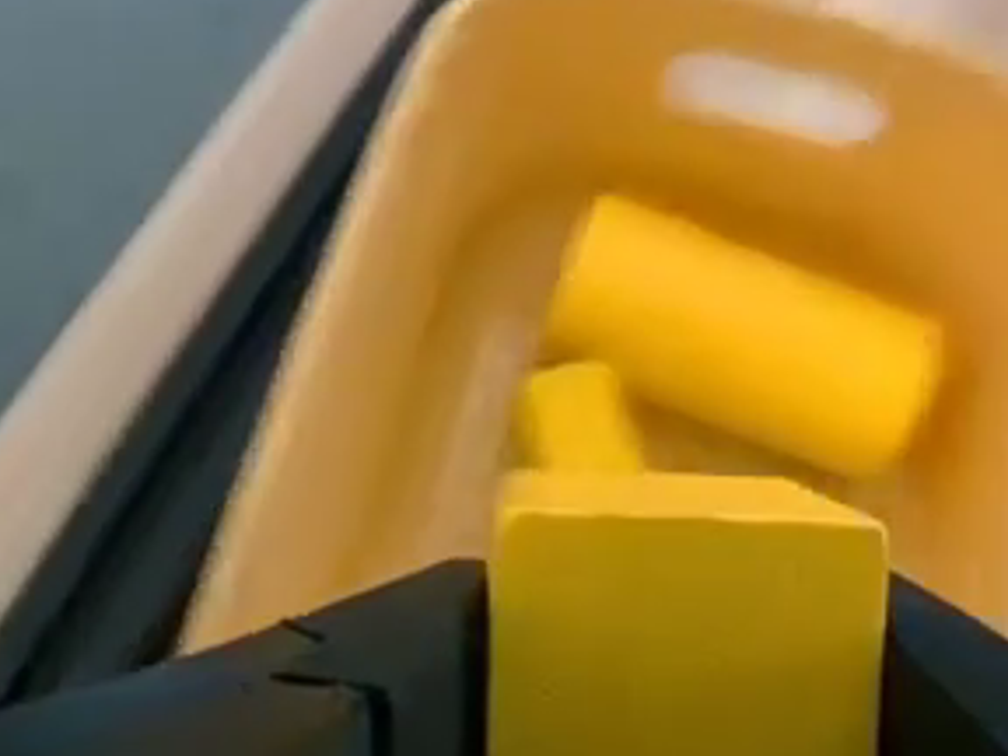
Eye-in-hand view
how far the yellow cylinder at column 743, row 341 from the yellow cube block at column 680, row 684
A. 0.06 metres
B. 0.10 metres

B

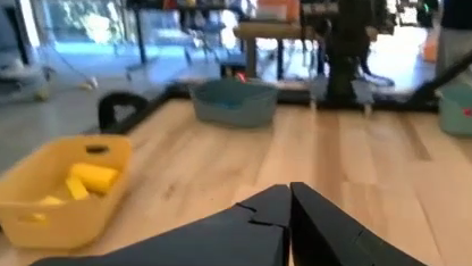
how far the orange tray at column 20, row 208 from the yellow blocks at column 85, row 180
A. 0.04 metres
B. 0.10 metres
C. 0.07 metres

B

